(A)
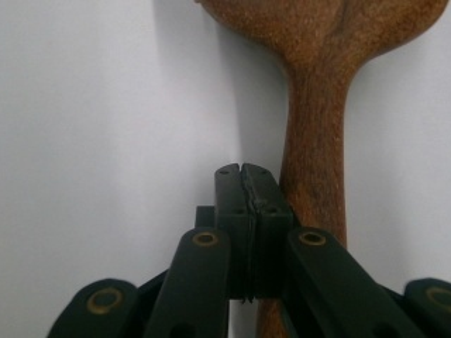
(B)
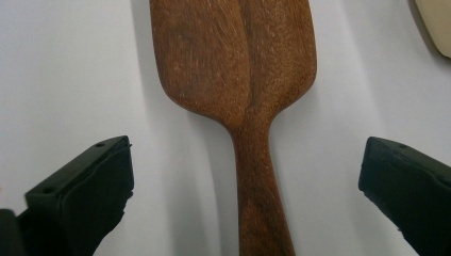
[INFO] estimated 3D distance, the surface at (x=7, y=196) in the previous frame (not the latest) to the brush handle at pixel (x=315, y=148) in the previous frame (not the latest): 107 millimeters
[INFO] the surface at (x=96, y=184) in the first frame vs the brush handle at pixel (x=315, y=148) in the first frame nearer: the brush handle at pixel (x=315, y=148) in the first frame
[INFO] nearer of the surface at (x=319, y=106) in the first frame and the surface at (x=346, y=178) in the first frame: the surface at (x=319, y=106) in the first frame
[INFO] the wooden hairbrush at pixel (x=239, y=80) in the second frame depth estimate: 105 millimeters
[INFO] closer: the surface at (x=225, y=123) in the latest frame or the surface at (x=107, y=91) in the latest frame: the surface at (x=225, y=123) in the latest frame
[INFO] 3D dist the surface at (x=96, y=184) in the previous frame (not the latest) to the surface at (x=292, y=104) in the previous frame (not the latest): 74 millimeters
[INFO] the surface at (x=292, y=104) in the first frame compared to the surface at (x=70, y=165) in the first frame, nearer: the surface at (x=292, y=104) in the first frame
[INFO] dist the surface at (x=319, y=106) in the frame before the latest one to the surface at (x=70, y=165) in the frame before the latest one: 88 millimeters
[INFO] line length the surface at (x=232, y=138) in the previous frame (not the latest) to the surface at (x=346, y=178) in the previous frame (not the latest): 47 millimeters
